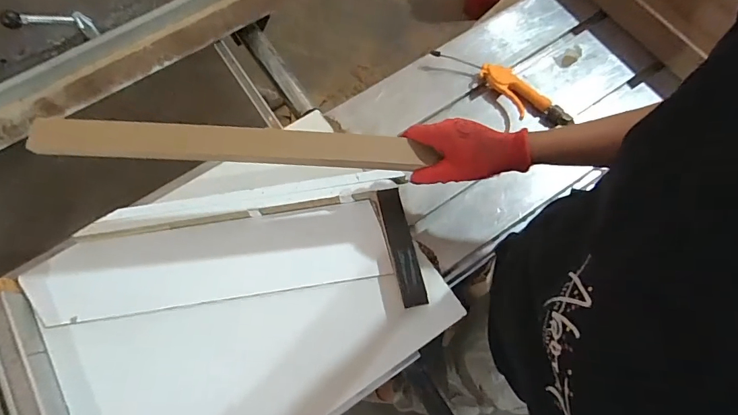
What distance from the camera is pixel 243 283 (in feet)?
2.062

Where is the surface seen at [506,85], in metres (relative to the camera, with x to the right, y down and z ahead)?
(0.241, -0.214, 0.726)

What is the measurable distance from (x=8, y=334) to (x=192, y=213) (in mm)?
287

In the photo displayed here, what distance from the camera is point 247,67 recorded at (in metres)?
0.930

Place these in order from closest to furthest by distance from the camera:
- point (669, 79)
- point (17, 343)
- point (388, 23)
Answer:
point (17, 343) < point (669, 79) < point (388, 23)

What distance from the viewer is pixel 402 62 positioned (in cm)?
176.2

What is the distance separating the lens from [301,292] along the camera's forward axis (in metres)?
0.628

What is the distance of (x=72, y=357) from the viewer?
585mm

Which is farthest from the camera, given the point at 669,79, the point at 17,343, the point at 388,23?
the point at 388,23

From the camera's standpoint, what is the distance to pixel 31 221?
0.695 metres

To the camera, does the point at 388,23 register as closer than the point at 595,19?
No

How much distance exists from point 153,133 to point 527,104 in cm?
59.3

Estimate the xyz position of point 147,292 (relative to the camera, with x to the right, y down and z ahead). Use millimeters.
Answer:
(-335, 129, 626)

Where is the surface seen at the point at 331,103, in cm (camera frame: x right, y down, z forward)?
(-15.1, -42.1, 167.2)

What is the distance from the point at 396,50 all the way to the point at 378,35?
96 millimetres

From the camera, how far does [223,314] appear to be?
0.619m

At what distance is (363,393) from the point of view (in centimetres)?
58.1

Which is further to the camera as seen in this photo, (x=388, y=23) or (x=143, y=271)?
(x=388, y=23)

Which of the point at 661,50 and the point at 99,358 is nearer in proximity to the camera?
the point at 99,358

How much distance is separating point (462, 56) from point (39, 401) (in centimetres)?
84.8

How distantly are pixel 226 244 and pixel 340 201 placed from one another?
191 mm

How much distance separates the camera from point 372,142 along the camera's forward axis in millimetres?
544

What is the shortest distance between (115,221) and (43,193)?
0.624 ft
